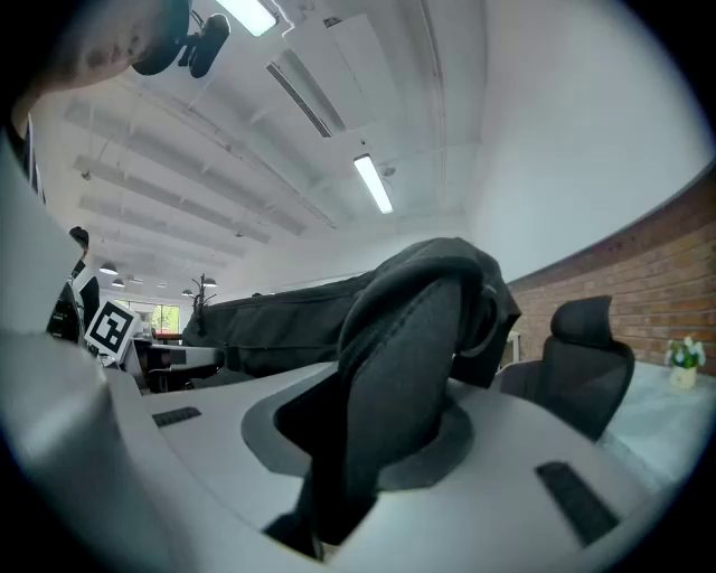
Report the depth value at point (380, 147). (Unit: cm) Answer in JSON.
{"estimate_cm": 185.8}
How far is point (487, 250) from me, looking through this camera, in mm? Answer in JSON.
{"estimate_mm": 2156}
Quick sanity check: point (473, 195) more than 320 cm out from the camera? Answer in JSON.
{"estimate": false}
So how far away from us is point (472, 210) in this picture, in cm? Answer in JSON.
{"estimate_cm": 237.0}
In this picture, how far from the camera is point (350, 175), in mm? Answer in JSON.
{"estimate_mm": 2337}
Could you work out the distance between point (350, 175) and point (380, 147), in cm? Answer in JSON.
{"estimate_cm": 64.6}
